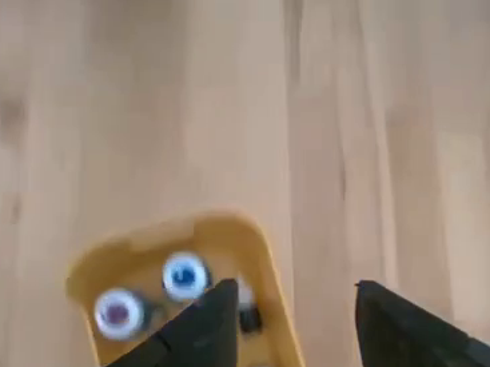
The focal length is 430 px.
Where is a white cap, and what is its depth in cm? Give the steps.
Position in the image: (119, 299)
Endpoints: (120, 288), (120, 339)
Apparent size = 339 − 288 = 51 px
Physical size ≈ 3.1 cm
Distance = focal length × physical size / apparent size = 430 × 3.1 / 51 = 26.1 cm
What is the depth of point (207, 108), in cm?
39.8
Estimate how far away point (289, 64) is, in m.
0.41
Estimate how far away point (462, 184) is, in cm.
39.5
